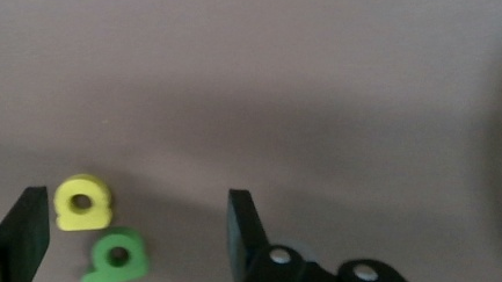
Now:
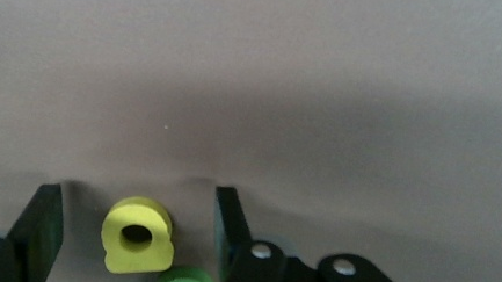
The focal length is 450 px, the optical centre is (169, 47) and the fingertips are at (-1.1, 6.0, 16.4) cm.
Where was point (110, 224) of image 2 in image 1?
[62, 193]
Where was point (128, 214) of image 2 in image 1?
[76, 186]
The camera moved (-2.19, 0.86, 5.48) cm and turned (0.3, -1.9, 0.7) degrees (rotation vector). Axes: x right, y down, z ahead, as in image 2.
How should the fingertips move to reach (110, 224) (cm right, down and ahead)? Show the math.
Same point in image 1: (62, 193)
Lens distortion: small
Corrected for the turn = (62, 193) rotated by (-0.3, 1.9, -0.7) degrees = (79, 196)
Shift in x = 79 − 110 = -31 px
Pixels from centre = 79 − 169 = -90 px
Depth = (focal length × move right − pixels from centre × move ahead) ÷ shift = (450 × (-2.19) − (-90) × 5.48) ÷ (-31) = (-985.5 − (-493.2)) ÷ (-31) = -492.3 ÷ (-31) = 15.9 cm
Right of the camera = (x − centre x) × depth ÷ focal length = (110 − 169) × 15.9 ÷ 450 = -2.1 cm
Down from the camera = (y − centre y) × depth ÷ focal length = (224 − 47) × 15.9 ÷ 450 = 6.3 cm
Offset = (right, down, depth) − fingertips = (-2.1, 6.3, 15.9) − (-1.1, 6.0, 16.4) = (-1.0, 0.3, -0.5) cm
Between the fingers? yes
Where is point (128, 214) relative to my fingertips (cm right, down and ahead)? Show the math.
Same point in image 1: (76, 186)
Lens distortion: small
Corrected for the turn = (76, 186) rotated by (-0.3, 1.9, -0.7) degrees = (93, 189)
Shift in x = 93 − 128 = -35 px
Pixels from centre = 93 − 169 = -76 px
Depth = (focal length × move right − pixels from centre × move ahead) ÷ shift = (450 × (-2.19) − (-76) × 5.48) ÷ (-35) = (-985.5 − (-416.48)) ÷ (-35) = -569.02 ÷ (-35) = 16.3 cm
Right of the camera = (x − centre x) × depth ÷ focal length = (128 − 169) × 16.3 ÷ 450 = -1.5 cm
Down from the camera = (y − centre y) × depth ÷ focal length = (214 − 47) × 16.3 ÷ 450 = 6.0 cm
Offset = (right, down, depth) − fingertips = (-1.5, 6.0, 16.3) − (-1.1, 6.0, 16.4) = (-0.4, 0.0, -0.1) cm
Between the fingers? yes
